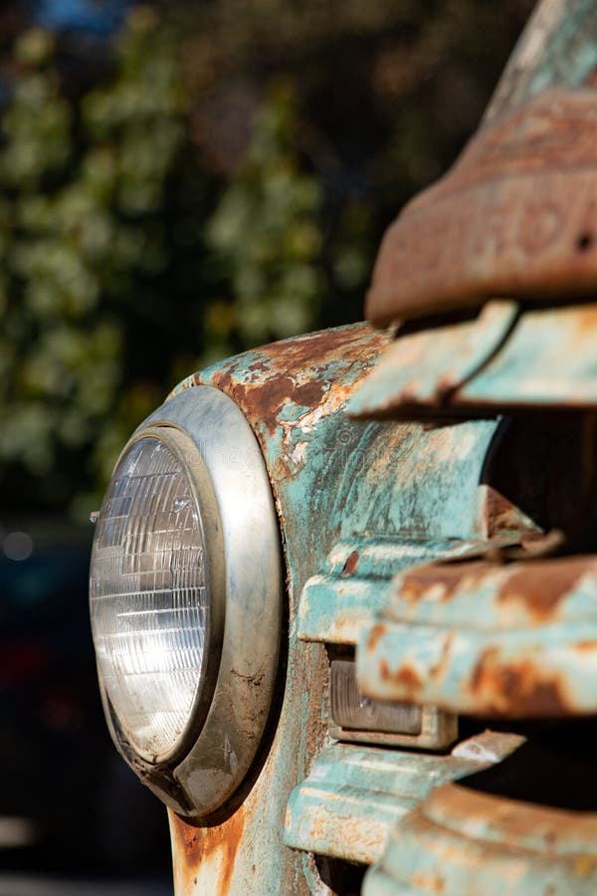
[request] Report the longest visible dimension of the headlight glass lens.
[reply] approximately 0.17 m
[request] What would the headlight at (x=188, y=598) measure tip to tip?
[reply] approximately 0.23 m
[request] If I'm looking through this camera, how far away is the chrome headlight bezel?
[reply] approximately 1.18 m
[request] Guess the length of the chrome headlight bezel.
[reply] approximately 0.22 m
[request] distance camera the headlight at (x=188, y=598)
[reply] approximately 1.20 m
